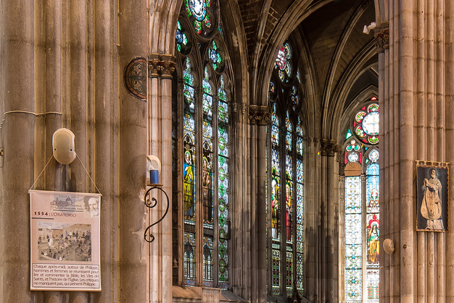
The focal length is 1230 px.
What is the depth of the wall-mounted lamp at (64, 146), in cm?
1027.3
